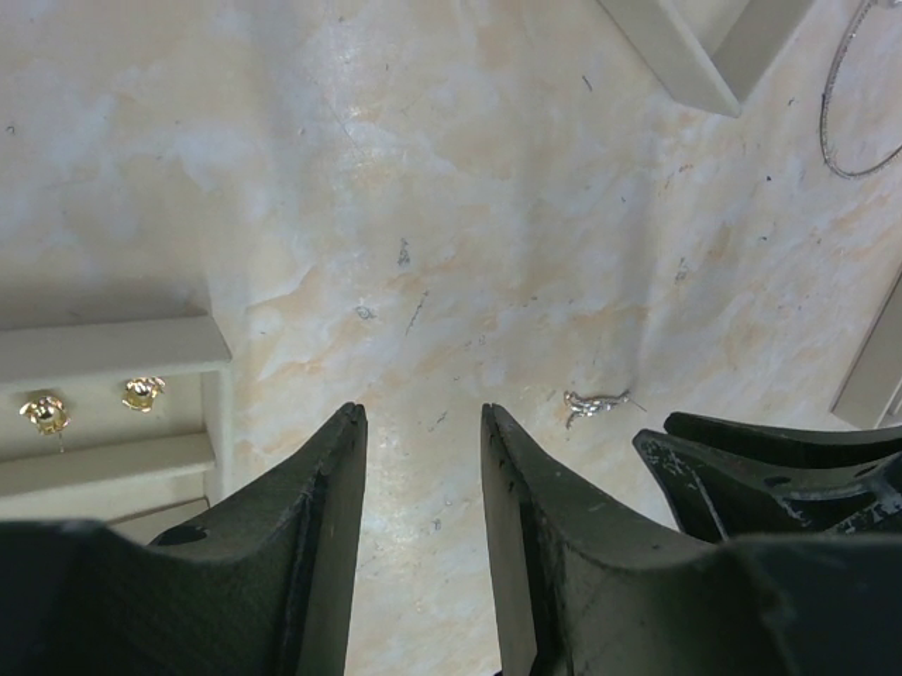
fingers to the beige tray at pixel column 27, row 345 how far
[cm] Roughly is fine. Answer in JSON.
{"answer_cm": 11}
